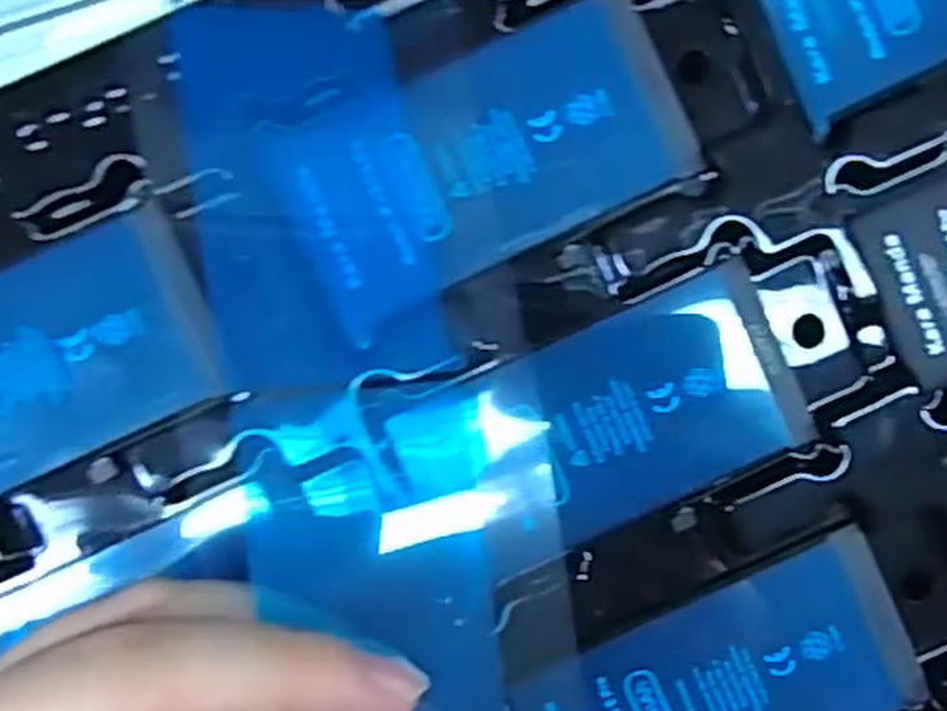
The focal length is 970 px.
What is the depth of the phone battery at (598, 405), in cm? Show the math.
Endpoints: (386, 544), (785, 360)
Real span ≈ 9.5 cm
Span in the image = sqrt((785 - 386)^2 + (544 - 360)^2) = 439 px
Depth = focal length * real span / span in the image = 970 * 9.5 / 439 = 21.0 cm
